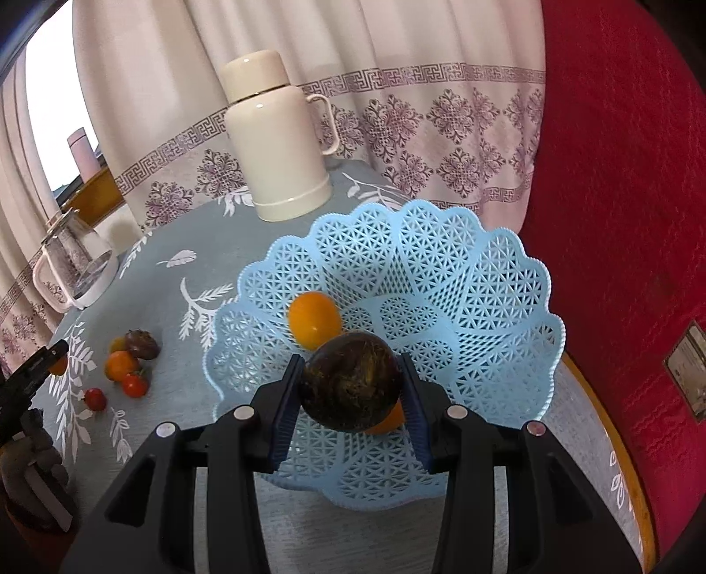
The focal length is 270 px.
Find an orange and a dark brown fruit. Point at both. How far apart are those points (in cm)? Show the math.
Orange: at (314, 319), depth ≈ 18.2 cm
Dark brown fruit: at (351, 379), depth ≈ 9.4 cm
Difference across the image ≈ 2.7 cm
Depth difference = 18.2 - 9.4 = 8.8 cm
Total distance = √(difference across the image² + depth difference²) = √(2.7² + 8.8²) = 9.2 cm
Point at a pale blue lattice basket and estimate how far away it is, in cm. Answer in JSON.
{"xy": [454, 293], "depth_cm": 19.6}
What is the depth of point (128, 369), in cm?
19.8
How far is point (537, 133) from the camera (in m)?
0.655
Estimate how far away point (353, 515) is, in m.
0.109
